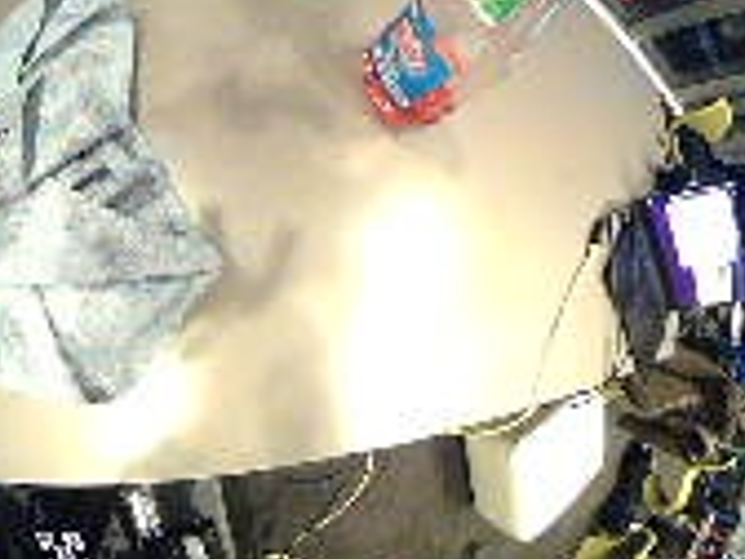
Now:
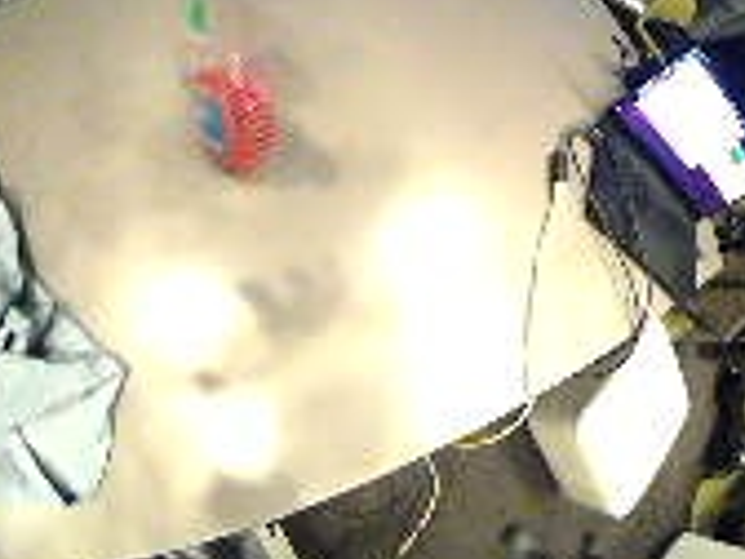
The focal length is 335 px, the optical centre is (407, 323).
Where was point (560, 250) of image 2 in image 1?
[582, 297]
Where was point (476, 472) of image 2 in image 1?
[407, 469]
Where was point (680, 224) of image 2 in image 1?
[658, 308]
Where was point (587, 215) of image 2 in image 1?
[604, 276]
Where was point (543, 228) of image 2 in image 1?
[575, 276]
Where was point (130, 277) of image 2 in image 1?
[255, 174]
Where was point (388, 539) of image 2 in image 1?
[309, 511]
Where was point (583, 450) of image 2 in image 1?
[512, 473]
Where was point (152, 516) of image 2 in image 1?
[181, 438]
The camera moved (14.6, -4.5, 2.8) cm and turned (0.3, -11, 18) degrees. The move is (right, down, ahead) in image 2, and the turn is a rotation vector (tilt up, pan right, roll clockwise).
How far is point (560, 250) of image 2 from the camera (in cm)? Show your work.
Match in image 1: (582, 297)
Lens distortion: too large to triangulate
Depth by eye ≈ 43.3 cm
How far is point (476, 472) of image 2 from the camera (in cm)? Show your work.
Match in image 1: (407, 469)
Lens distortion: too large to triangulate
Depth by eye ≈ 113.2 cm
